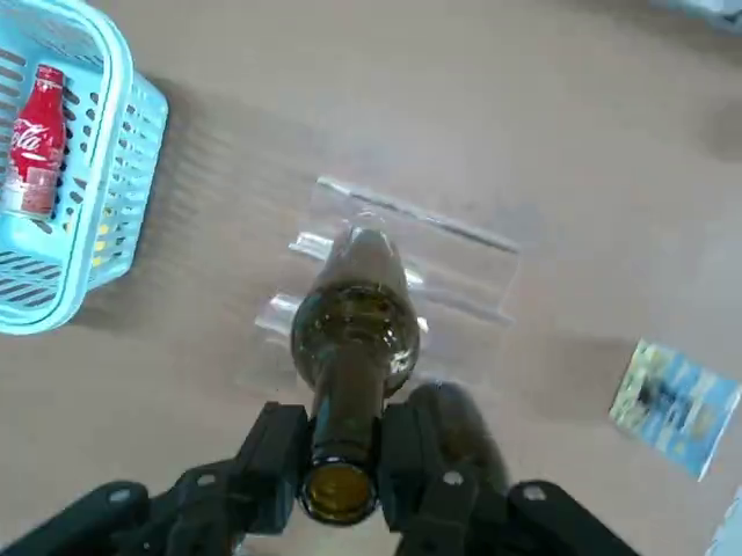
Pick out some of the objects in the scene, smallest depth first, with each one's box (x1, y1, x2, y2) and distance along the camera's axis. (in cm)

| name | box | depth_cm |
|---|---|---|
| light blue plastic basket | [0, 0, 168, 335] | 41.3 |
| red Coca-Cola bottle | [0, 65, 66, 220] | 53.7 |
| blue snack packet | [610, 339, 742, 481] | 55.2 |

